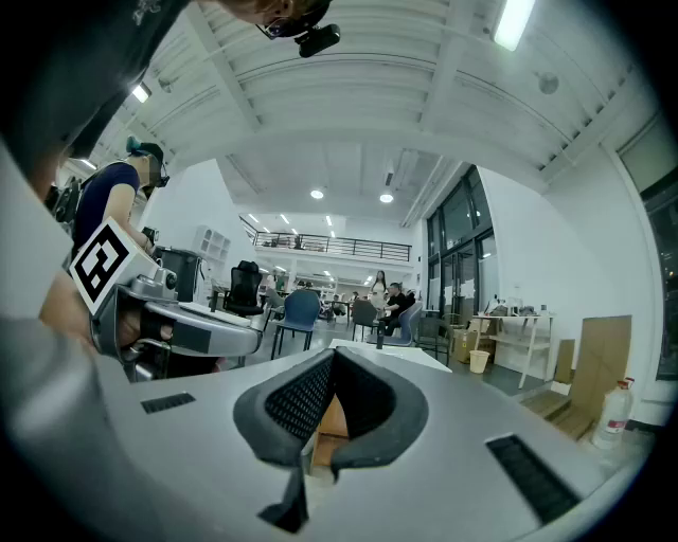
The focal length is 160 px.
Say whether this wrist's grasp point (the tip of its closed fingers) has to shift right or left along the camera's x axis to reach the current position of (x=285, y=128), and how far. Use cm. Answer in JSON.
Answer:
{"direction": "left", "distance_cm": 52.7}

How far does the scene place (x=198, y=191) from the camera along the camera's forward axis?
2.53 m

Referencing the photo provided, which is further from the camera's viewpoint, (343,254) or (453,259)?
(343,254)

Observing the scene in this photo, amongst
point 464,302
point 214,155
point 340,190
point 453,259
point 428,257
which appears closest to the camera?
point 214,155

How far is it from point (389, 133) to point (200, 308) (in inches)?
86.93

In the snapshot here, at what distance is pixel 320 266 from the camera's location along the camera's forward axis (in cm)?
681.2

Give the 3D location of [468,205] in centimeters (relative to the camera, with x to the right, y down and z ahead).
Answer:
(337.8, -156.0, 325.8)

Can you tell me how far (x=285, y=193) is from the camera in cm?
675.0

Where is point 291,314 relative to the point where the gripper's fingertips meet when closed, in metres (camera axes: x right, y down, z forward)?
(-0.528, 0.520, 1.693)

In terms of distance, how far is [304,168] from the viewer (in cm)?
534.8

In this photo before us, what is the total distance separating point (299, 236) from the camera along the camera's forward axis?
699.1 centimetres

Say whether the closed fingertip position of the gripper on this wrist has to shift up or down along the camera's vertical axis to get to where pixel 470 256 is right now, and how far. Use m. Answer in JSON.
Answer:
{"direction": "up", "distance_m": 0.295}

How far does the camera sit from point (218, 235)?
3.37m

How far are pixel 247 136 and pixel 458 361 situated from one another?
4.09 metres

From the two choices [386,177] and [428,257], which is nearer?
[386,177]

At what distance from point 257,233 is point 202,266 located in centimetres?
547.1

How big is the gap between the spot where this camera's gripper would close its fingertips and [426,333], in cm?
221.3

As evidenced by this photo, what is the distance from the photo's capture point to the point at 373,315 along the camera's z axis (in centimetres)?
242.6

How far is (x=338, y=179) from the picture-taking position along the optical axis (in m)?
5.72

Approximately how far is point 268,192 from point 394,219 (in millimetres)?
6039

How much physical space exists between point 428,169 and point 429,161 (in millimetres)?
343

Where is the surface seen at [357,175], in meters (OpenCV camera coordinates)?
(0.751, -3.369, 5.373)

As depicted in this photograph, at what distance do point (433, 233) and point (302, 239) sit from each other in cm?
544.7

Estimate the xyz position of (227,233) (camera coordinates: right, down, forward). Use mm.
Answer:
(-2933, -886, 3721)

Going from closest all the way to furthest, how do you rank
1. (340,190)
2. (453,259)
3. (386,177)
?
(453,259) → (386,177) → (340,190)

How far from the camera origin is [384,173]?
4.90 m

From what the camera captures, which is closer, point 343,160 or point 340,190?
point 343,160
